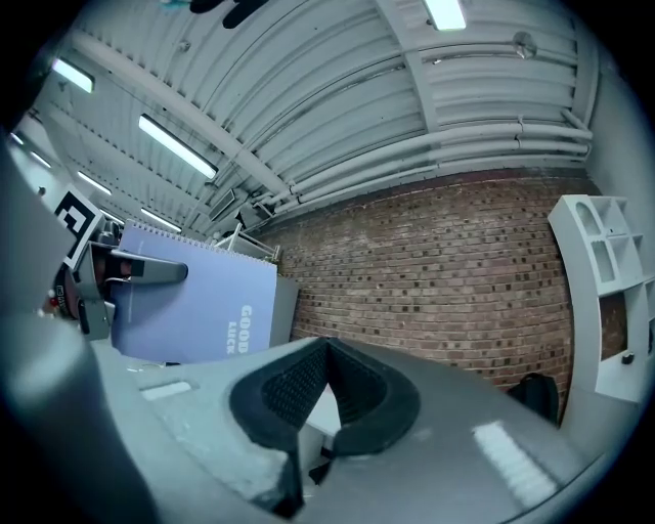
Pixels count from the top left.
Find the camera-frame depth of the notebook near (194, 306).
around 18 centimeters
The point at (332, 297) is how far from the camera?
around 137 centimeters
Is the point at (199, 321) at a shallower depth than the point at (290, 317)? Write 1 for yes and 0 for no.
1
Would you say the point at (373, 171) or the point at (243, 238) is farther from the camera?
the point at (243, 238)
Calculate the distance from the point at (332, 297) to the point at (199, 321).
around 122 centimeters
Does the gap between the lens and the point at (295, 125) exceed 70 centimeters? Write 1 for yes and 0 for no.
1
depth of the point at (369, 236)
around 139 centimeters
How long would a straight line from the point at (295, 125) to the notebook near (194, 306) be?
around 185 centimeters
